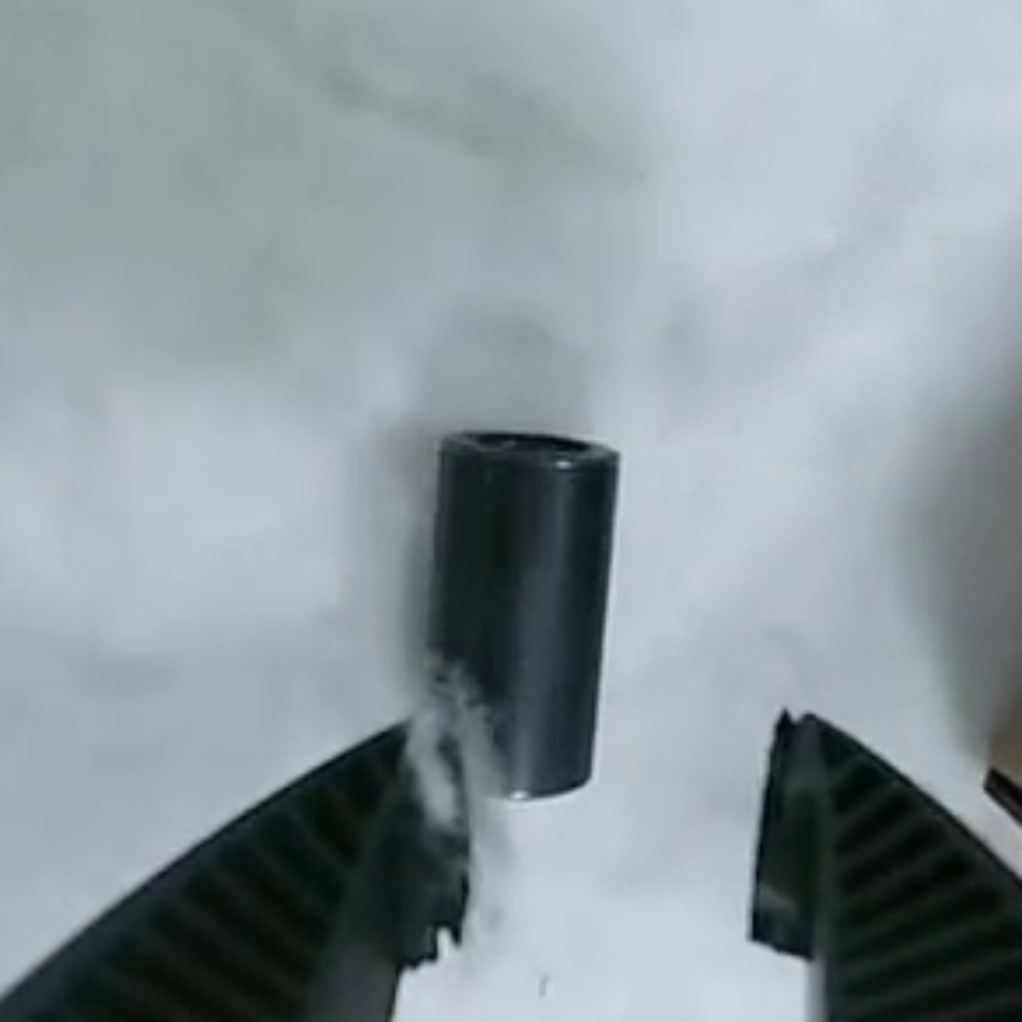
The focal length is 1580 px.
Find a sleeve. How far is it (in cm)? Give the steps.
Location: (523, 607)
Edges: (428, 607), (602, 623)
Size in pixels = √((602 − 428)² + (623 − 607)²) = 175 px
Actual size ≈ 1.7 cm
Depth = focal length × actual size ÷ size in pixels = 1580 × 1.7 ÷ 175 = 15.3 cm
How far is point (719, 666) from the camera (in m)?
0.171
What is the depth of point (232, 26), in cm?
15.7
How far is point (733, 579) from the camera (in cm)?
17.0
